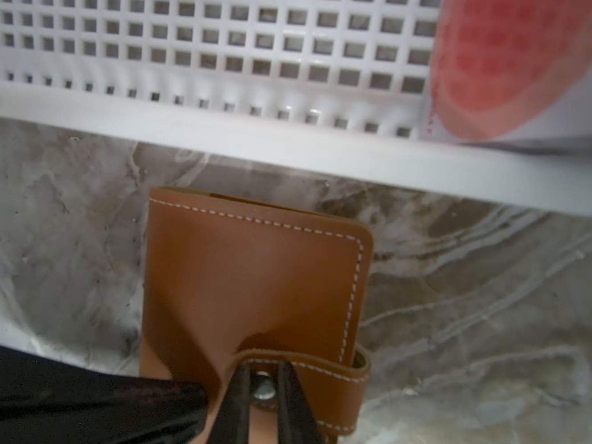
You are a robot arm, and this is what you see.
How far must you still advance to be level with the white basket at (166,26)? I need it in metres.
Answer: 0.060
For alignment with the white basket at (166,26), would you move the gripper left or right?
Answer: left
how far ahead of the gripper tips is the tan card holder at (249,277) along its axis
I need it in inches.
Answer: 0.6
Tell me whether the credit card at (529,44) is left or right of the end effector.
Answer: right
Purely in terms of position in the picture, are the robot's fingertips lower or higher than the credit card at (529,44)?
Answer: lower
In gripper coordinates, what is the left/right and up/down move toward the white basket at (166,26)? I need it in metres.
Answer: left: 0.032, up: 0.093
